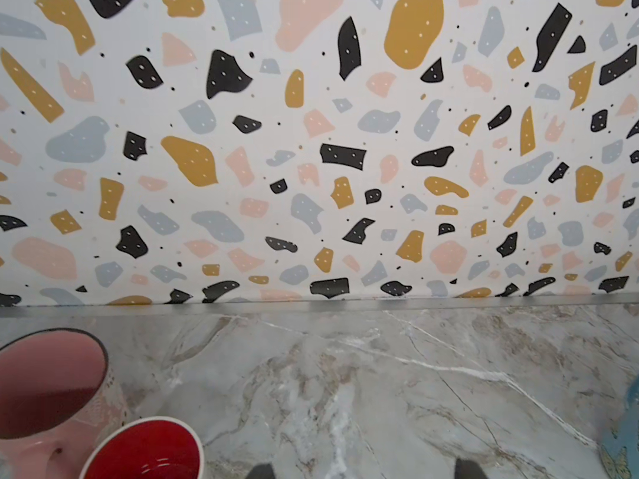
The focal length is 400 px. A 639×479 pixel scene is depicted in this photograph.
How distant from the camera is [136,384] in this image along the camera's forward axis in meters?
0.444

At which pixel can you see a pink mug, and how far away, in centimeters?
(35, 380), 35.1 centimeters

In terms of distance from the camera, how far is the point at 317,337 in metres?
0.506

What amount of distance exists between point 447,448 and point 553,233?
1.113 feet

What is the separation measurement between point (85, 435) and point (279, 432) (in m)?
0.174

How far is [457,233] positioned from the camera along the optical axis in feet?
1.764

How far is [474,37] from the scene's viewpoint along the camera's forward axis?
0.388 m

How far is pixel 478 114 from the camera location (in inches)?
17.14

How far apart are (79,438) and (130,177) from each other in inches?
9.36

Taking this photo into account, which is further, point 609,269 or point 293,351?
point 609,269

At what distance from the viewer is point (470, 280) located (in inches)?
23.41

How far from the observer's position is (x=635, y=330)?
1.832 feet

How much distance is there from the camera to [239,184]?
0.461 meters

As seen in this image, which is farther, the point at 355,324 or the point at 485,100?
the point at 355,324

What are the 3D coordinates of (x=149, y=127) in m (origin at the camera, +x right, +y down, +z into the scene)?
(-0.160, -0.100, 0.414)

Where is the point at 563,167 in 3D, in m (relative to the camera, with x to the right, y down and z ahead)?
(0.323, -0.087, 0.488)

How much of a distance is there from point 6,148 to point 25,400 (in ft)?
0.709

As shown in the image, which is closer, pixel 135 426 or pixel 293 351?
pixel 135 426
